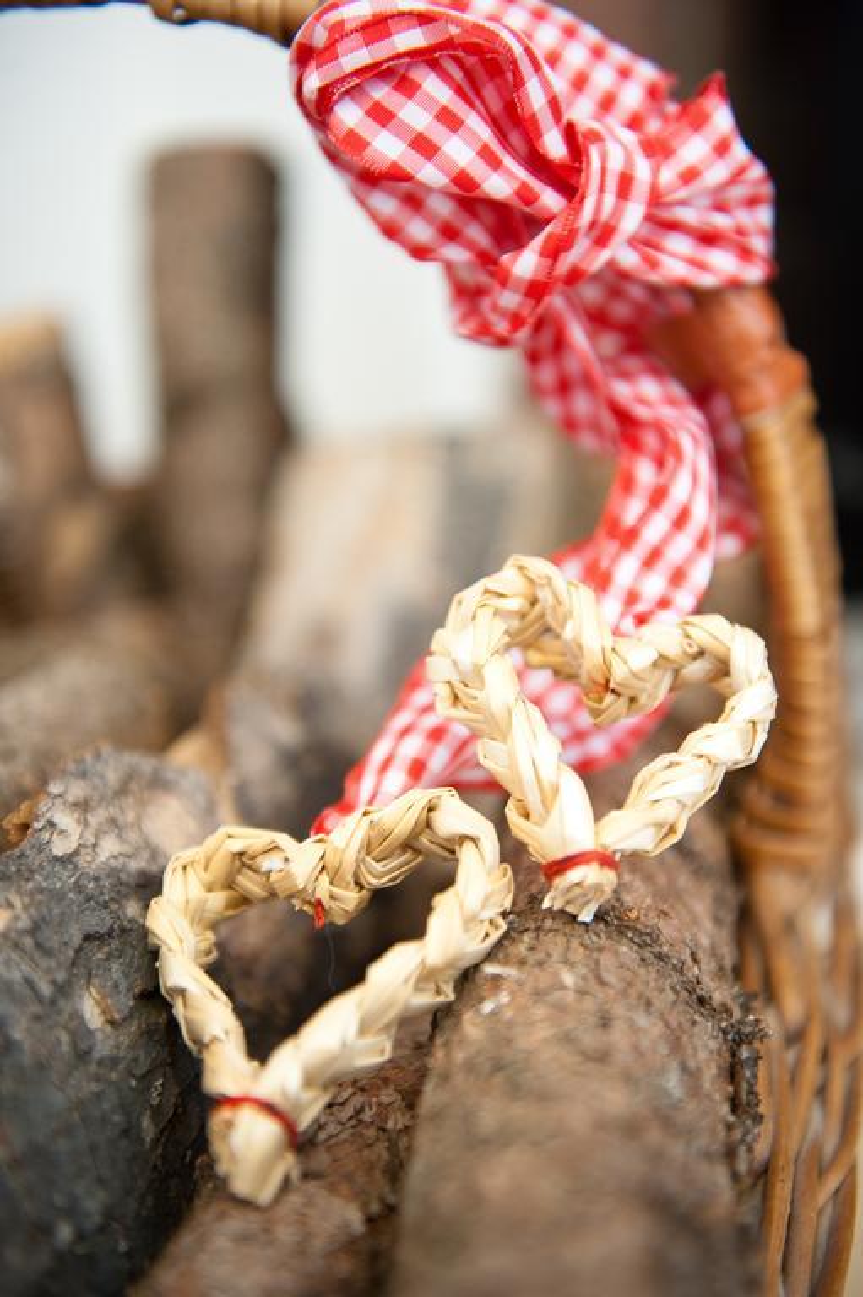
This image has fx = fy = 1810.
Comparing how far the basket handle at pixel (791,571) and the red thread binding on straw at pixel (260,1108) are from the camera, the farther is the basket handle.
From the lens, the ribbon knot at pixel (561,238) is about 36.5 centimetres away.
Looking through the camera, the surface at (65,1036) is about 33.8 centimetres away.
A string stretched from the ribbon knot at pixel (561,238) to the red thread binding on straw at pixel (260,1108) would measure 18.0 centimetres.
